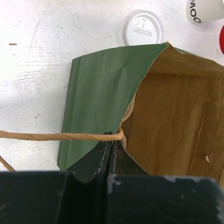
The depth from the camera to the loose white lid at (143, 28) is 16.6 inches.
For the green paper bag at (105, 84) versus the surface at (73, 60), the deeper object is the surface at (73, 60).
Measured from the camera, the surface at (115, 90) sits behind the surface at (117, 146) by 2.1 inches.
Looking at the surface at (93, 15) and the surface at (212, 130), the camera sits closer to the surface at (212, 130).
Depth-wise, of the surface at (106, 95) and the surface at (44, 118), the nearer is the surface at (106, 95).
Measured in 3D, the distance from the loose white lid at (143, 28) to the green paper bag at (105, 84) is 11.4 inches.
